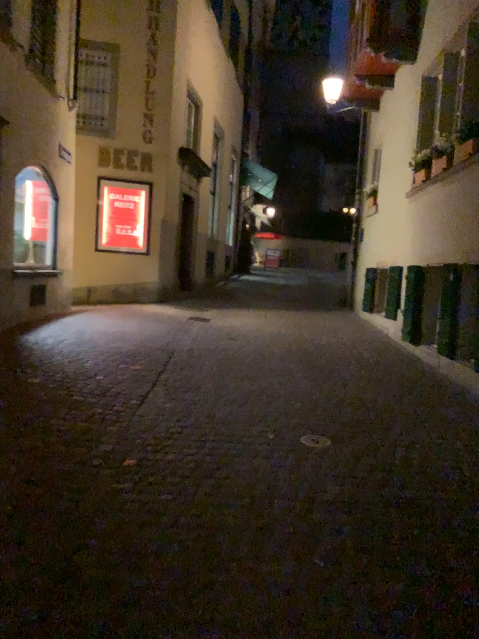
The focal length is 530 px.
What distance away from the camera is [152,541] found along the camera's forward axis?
2.35 metres

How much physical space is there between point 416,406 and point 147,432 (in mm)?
2326

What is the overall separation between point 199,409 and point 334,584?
7.33 feet

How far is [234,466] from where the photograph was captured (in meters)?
3.18

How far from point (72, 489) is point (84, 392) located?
1.76 meters

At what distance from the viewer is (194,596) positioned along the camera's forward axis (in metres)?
2.02

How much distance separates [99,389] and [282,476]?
2.07 metres

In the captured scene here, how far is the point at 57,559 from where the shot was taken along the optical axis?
220 centimetres

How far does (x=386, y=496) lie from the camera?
287 cm

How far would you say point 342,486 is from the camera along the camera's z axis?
299cm

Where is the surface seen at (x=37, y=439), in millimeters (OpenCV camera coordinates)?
(-1251, 789, 3324)

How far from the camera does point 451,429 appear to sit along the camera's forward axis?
13.3 feet

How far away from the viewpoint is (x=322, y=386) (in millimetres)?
4953

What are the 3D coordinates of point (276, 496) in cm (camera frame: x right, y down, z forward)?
(20, 98, 284)

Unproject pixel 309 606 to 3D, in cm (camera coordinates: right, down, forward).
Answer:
(26, 107, 195)

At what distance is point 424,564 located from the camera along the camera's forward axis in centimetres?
227

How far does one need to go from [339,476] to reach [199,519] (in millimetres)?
950
